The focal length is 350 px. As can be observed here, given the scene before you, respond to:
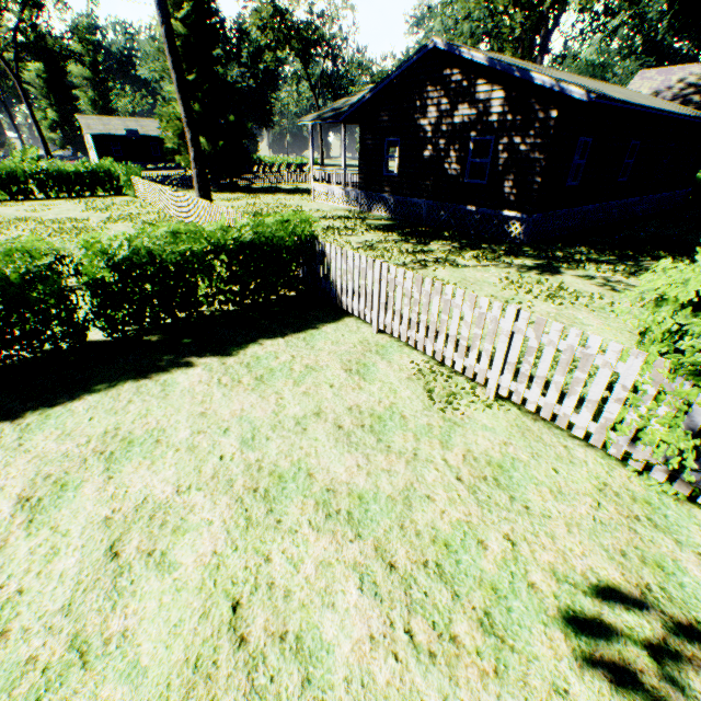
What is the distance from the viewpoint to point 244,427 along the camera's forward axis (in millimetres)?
4414

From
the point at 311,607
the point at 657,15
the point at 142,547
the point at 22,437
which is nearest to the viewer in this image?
the point at 311,607

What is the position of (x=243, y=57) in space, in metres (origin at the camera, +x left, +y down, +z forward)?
(18.87, -51.78, 61.94)

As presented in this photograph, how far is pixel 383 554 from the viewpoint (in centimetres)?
305

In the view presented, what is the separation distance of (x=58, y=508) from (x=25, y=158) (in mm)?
46631

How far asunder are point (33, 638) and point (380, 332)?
18.6 feet

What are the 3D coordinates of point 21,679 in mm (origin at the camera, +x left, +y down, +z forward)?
(2168, 2168, 2309)

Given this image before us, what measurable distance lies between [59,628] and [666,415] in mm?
5372

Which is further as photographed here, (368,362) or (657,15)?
(657,15)

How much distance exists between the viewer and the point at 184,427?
4.40 meters

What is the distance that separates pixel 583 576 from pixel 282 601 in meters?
2.48

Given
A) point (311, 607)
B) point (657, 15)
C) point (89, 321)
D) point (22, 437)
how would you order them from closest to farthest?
point (311, 607)
point (22, 437)
point (89, 321)
point (657, 15)

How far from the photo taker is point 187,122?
15836 mm

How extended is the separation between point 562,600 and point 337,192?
22150 mm

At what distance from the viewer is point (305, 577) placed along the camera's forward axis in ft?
9.45

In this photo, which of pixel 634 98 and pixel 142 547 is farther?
pixel 634 98

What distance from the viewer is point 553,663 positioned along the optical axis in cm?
242

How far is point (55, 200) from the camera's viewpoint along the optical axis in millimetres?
22094

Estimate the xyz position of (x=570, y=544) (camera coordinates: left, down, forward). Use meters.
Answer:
(-1.97, 1.75, 3.15)

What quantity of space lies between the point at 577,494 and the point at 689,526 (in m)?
0.92

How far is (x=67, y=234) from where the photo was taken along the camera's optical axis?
44.7ft

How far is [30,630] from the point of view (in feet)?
8.35

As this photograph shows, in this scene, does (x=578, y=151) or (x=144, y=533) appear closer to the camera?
(x=144, y=533)
